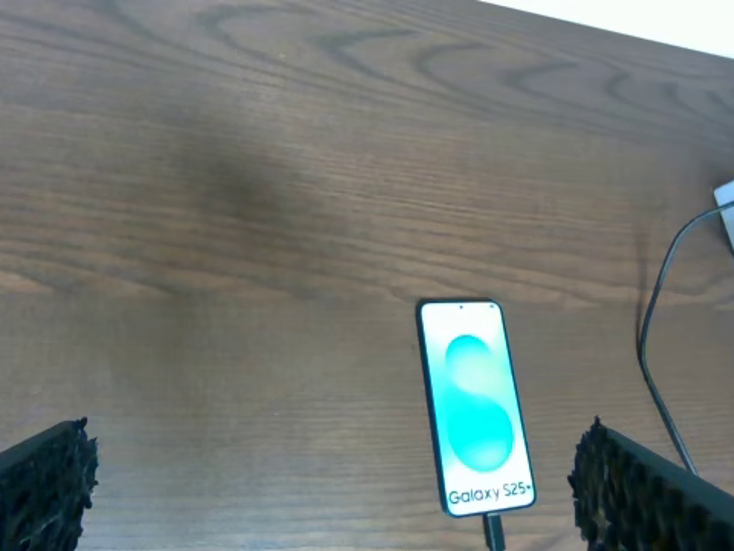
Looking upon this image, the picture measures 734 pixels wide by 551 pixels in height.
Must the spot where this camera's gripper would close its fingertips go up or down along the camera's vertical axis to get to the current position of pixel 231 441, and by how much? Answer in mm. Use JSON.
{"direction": "down", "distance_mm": 75}

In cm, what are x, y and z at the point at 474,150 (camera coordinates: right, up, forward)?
(10.2, 11.9, 47.9)

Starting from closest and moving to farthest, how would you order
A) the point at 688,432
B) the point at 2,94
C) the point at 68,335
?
1. the point at 68,335
2. the point at 2,94
3. the point at 688,432

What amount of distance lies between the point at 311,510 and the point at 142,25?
0.40 metres

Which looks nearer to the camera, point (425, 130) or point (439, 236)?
point (439, 236)

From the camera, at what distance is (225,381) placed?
0.33m

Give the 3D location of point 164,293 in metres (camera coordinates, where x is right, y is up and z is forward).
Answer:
(-0.141, -0.012, 0.337)

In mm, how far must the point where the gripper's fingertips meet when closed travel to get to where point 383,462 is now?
274

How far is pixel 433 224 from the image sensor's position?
1.425 ft

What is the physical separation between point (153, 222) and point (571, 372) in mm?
358

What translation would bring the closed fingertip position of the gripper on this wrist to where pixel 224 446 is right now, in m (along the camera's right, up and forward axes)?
(-0.087, -0.077, 0.223)

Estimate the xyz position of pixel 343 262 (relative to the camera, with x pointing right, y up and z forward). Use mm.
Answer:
(-19, 10, 392)

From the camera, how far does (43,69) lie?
36.0cm

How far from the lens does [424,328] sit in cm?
39.0

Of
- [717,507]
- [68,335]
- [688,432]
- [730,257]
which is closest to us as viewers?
[717,507]

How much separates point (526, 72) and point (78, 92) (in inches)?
17.24

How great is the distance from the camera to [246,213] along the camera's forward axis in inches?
14.89

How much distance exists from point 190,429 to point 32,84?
27.9 centimetres

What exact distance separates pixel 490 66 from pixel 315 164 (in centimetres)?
24.2

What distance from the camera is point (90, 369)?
306 millimetres

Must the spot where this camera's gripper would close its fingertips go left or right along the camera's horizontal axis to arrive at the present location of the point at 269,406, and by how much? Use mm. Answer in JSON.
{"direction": "left", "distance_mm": 60}

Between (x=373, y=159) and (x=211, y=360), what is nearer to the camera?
(x=211, y=360)

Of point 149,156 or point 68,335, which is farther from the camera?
point 149,156

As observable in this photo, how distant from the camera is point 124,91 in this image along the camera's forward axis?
0.38m

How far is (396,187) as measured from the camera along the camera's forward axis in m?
0.43

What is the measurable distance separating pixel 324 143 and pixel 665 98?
450 mm

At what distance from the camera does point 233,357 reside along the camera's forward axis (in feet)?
1.11
